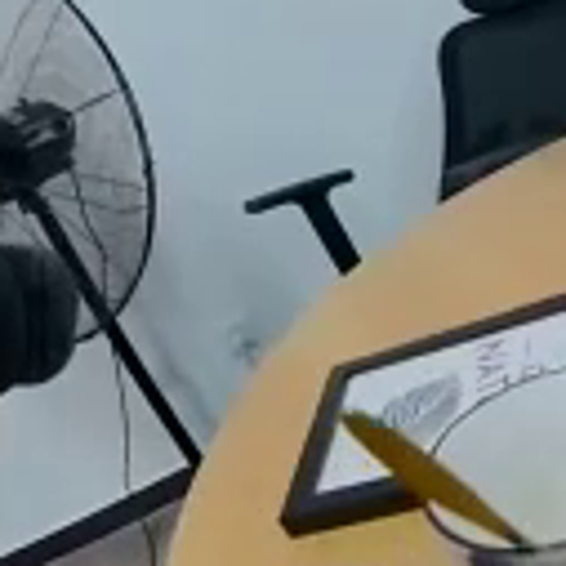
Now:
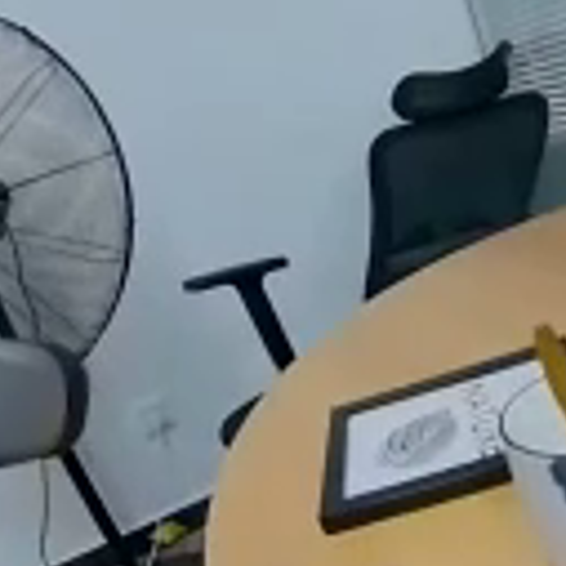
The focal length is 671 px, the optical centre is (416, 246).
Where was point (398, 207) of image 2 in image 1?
[472, 106]
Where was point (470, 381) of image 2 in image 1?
[487, 337]
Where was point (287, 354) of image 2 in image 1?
[354, 273]
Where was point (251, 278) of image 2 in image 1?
[314, 195]
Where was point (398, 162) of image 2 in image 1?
[471, 58]
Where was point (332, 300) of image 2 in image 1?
[404, 213]
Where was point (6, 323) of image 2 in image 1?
[73, 256]
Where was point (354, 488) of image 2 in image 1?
[329, 476]
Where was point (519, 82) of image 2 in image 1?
out of view
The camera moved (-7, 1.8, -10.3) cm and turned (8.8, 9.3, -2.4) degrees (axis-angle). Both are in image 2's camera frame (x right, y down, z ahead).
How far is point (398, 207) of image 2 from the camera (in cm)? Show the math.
In image 1: (472, 106)
Lens distortion: small
Without the rotation = (472, 106) rotated by (-8.8, -9.3, 2.4) degrees = (366, 211)
Shift in x = 366 - 398 = -32 px
Pixels from centre = 366 - 416 = -50 px
Depth = (focal length * move right - pixels from centre * move ahead) / shift = (671 * (-7) - (-50) * (-10.3)) / (-32) = (-4697 - 515) / (-32) = -5212 / (-32) = 162.9 cm
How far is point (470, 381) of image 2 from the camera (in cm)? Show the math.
In image 1: (487, 337)
Lens distortion: small
Without the rotation = (487, 337) rotated by (-8.8, -9.3, 2.4) degrees = (372, 445)
Shift in x = 372 - 470 = -98 px
Pixels from centre = 372 - 416 = -44 px
Depth = (focal length * move right - pixels from centre * move ahead) / shift = (671 * (-7) - (-44) * (-10.3)) / (-98) = (-4697 - 453.2) / (-98) = -5150.2 / (-98) = 52.6 cm
